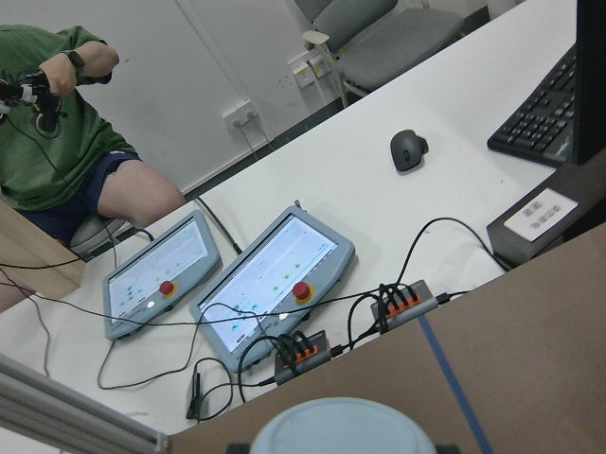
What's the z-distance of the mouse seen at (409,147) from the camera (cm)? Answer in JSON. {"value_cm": 86.2}
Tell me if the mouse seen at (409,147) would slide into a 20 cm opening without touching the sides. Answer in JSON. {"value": true}
